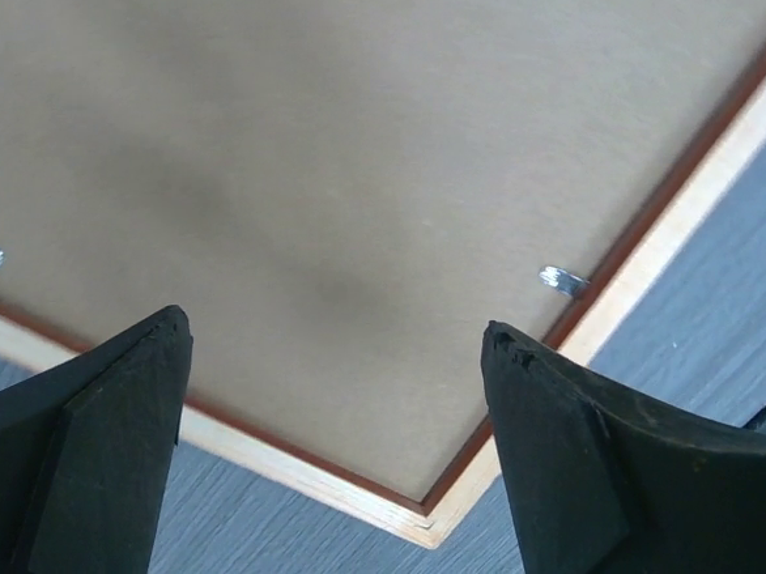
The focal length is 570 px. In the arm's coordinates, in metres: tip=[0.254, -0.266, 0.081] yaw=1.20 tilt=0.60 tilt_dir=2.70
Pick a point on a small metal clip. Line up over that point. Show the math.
Small metal clip: pixel (554, 276)
Spot straight below the gripper: (330, 259)
Error right in the picture ≈ 0.088 m
Error up in the picture ≈ -0.006 m
Picture right, in the arm's axes = (cos(yaw), sin(yaw)) = (cos(1.20), sin(1.20)) = (0.362, 0.932)
Picture up, in the arm's axes = (-sin(yaw), cos(yaw)) = (-0.932, 0.362)
Move = error right × picture right + error up × picture up = 0.088 × (0.362, 0.932) + (-0.006) × (-0.932, 0.362) = (0.037, 0.080) m
New position = tip + move = (0.254, -0.266) + (0.037, 0.080) = (0.291, -0.186) m
Distance to move = √(0.037² + 0.080²) = 0.088 m
Already lined up (within 0.02 m)? 0.088 ≥ 0.02, so no
